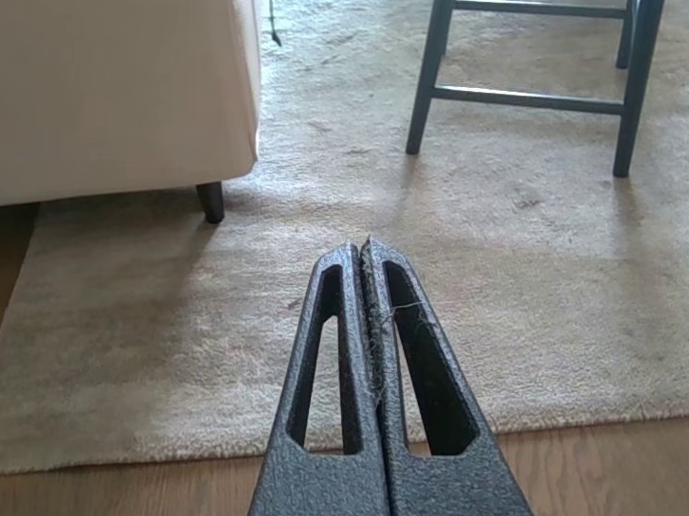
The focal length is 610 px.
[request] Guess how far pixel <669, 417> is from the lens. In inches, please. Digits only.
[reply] 31.5
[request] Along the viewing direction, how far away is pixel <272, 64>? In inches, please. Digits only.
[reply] 55.6
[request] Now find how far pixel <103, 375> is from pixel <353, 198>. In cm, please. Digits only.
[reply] 51.6
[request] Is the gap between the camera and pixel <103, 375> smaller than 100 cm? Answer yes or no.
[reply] Yes.
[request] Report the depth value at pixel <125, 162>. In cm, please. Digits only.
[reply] 89.0
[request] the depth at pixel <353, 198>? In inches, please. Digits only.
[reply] 43.3
